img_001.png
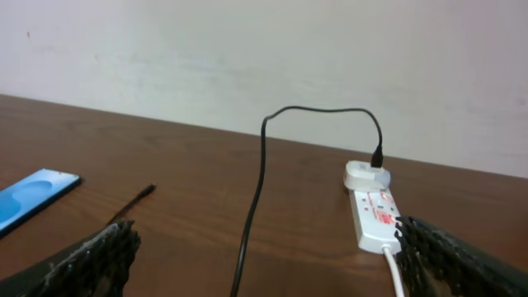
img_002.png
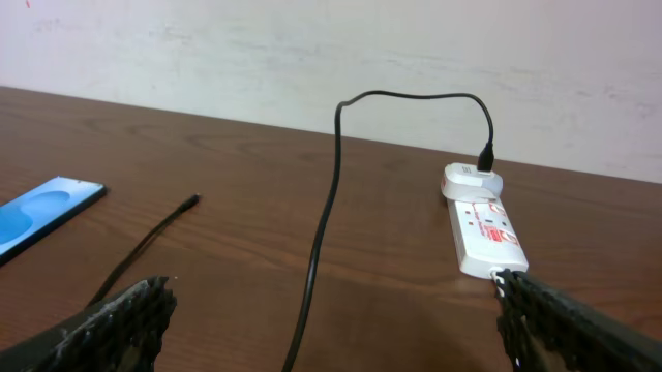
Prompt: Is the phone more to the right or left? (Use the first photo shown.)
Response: Left

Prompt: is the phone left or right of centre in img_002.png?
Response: Left

